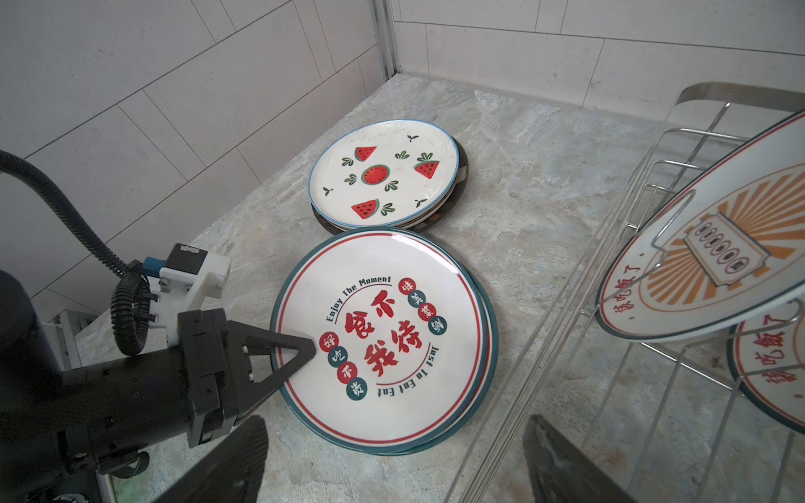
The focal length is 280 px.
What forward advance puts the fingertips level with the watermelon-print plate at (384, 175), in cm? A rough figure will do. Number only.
34
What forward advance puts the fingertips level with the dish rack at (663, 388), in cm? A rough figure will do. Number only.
10
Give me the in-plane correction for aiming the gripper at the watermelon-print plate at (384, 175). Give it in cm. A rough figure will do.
left: 0, up: 2
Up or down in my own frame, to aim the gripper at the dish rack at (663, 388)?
down
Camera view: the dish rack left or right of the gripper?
right
